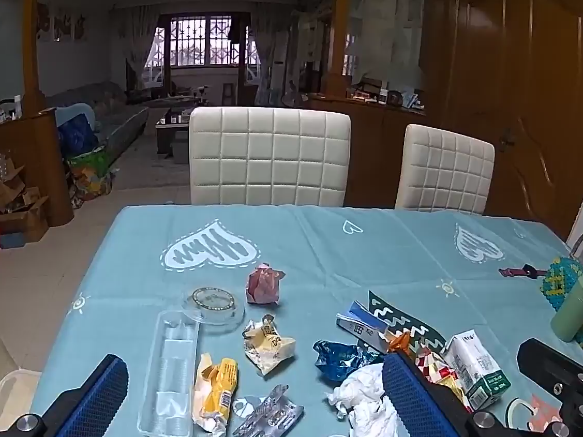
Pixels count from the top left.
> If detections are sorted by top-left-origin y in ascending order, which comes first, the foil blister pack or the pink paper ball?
The pink paper ball.
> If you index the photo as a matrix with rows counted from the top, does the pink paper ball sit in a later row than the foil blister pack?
No.
